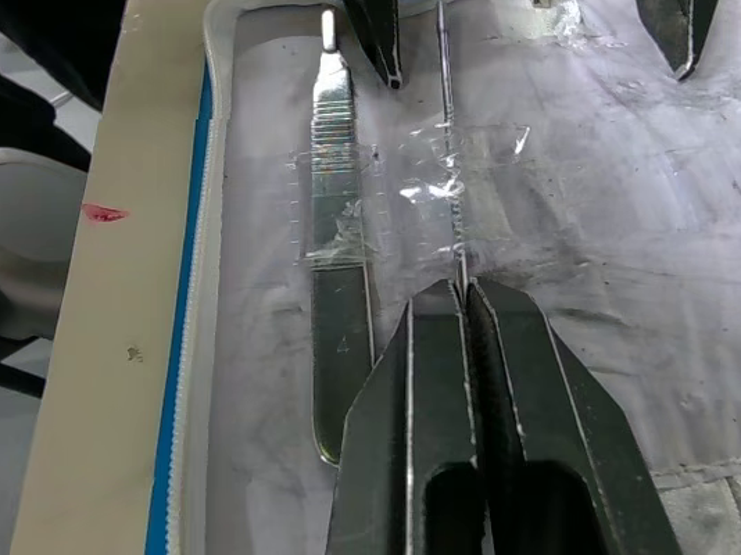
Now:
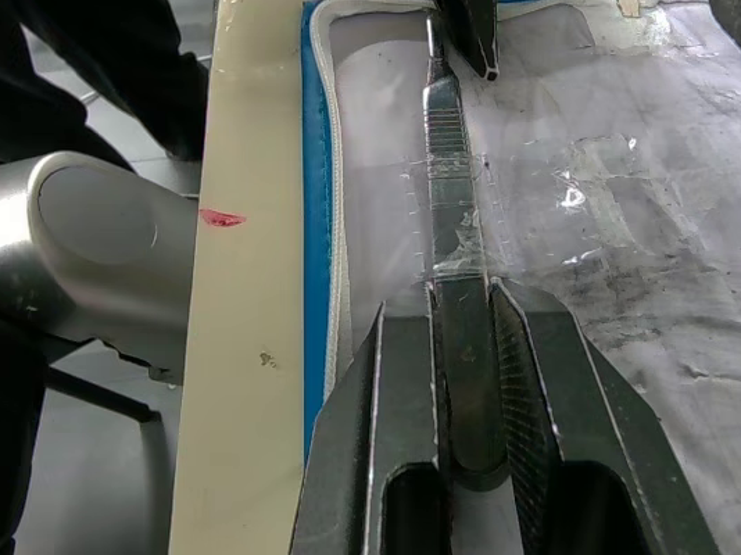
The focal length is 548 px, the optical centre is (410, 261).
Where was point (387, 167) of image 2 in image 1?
[274, 159]
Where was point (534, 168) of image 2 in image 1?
[419, 158]
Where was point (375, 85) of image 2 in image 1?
[275, 77]
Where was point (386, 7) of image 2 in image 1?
[292, 0]
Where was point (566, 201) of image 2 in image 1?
[446, 191]
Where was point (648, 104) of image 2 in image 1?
[548, 94]
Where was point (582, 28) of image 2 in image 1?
[491, 19]
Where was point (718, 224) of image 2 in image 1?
[599, 214]
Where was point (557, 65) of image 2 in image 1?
[457, 56]
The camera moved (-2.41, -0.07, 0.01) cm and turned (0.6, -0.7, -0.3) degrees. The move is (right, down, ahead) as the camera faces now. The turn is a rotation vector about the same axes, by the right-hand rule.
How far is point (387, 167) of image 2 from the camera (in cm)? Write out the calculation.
Match in image 1: (274, 159)
Lens distortion: small
Without the rotation = (274, 159) rotated by (-0.6, 0.7, 0.3) degrees = (282, 165)
Parallax in x = 282 - 387 = -105 px
Pixels from centre = 282 - 410 = -128 px
Depth = (focal length * move right - pixels from centre * move ahead) / parallax = (548 * (-2.41) - (-128) * 0.01) / (-105) = (-1320.68 - (-1.28)) / (-105) = -1319.4 / (-105) = 12.6 cm
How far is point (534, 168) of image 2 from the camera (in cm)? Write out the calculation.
Match in image 1: (419, 158)
Lens distortion: small
Without the rotation = (419, 158) rotated by (-0.6, 0.7, 0.3) degrees = (426, 164)
Parallax in x = 426 - 534 = -108 px
Pixels from centre = 426 - 410 = 16 px
Depth = (focal length * move right - pixels from centre * move ahead) / parallax = (548 * (-2.41) - 16 * 0.01) / (-108) = (-1320.68 - 0.16) / (-108) = -1320.84 / (-108) = 12.2 cm
